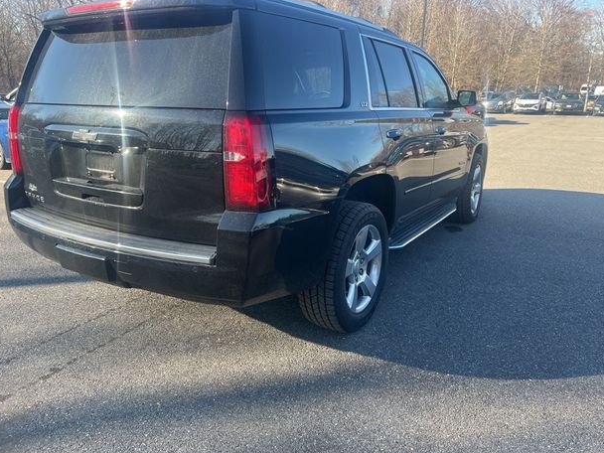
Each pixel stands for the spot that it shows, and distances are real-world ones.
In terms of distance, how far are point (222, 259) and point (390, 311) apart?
171 cm

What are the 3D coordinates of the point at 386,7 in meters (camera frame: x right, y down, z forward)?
(6.43, -16.59, 37.64)

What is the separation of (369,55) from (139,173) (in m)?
1.91

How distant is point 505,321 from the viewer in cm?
357

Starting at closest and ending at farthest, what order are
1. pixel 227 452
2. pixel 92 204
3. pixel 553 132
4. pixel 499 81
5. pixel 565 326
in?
pixel 227 452 → pixel 92 204 → pixel 565 326 → pixel 553 132 → pixel 499 81

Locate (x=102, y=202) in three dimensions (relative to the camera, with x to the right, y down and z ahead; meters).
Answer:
(-1.13, -0.14, 2.84)

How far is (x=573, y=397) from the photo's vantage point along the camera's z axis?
2.71 metres

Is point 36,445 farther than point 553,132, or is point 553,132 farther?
point 553,132

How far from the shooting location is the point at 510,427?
2472 millimetres

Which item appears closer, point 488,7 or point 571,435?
point 571,435

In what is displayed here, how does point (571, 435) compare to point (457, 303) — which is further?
point (457, 303)

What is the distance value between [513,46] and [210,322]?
5772cm

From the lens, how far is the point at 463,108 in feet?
18.4

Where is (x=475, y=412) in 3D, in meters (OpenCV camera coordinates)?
(0.90, 0.97, 2.59)

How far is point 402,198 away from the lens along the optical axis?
398 centimetres

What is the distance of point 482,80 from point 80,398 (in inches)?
1879

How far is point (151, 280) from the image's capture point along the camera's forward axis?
8.68 feet

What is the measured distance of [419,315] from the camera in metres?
3.65

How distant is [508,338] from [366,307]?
3.15ft

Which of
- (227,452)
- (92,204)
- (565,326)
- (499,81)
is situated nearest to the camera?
(227,452)

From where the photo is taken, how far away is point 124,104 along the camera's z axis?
2.70m

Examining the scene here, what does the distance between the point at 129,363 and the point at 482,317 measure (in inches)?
95.4

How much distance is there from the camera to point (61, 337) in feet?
10.8
